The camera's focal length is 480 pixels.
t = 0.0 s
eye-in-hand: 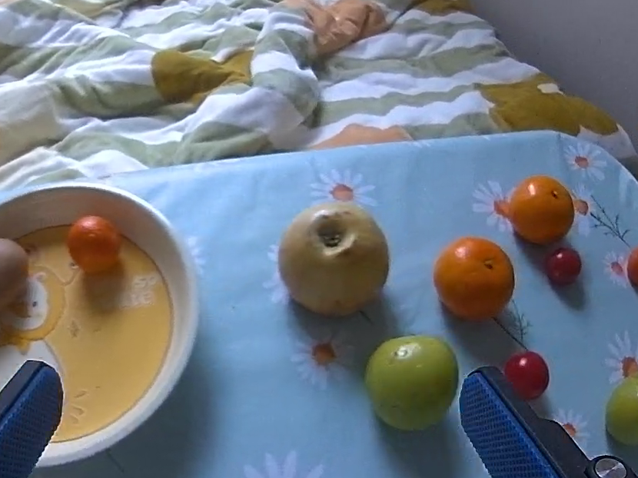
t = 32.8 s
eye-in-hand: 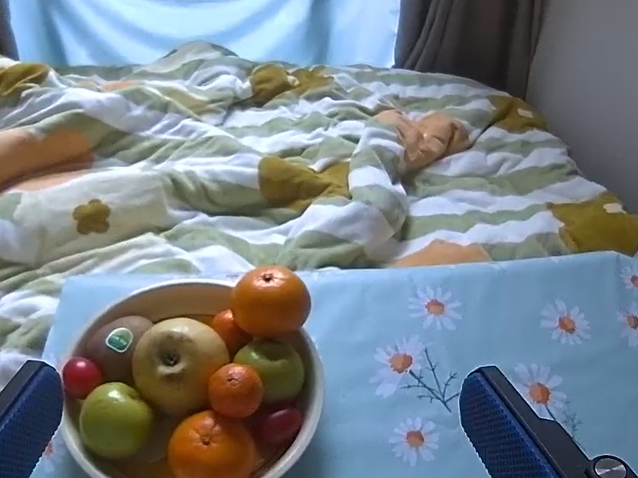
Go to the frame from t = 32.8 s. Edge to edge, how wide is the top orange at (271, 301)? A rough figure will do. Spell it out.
six centimetres
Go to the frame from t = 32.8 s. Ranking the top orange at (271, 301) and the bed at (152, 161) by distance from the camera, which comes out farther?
the bed
